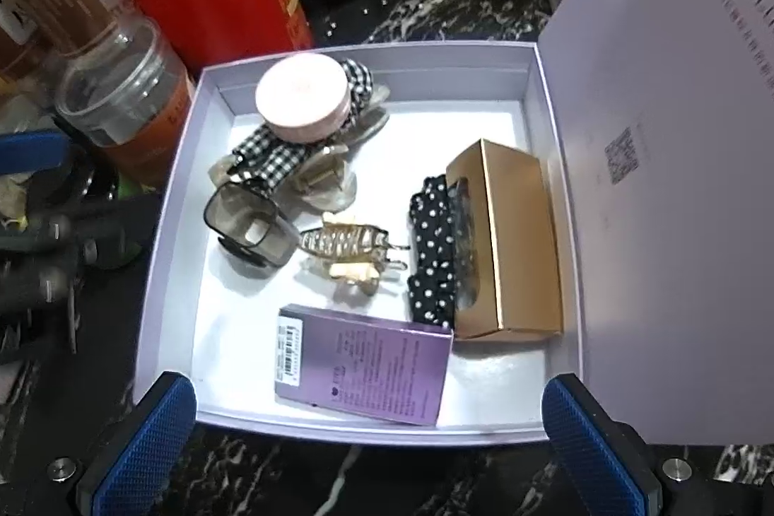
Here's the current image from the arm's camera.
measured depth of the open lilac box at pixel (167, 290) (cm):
23.6
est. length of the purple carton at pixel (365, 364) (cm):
9.0
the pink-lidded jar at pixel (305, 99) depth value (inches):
8.6
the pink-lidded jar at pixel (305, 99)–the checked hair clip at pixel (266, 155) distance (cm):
4.1
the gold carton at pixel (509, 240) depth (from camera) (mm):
204
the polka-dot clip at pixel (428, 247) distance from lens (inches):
9.3
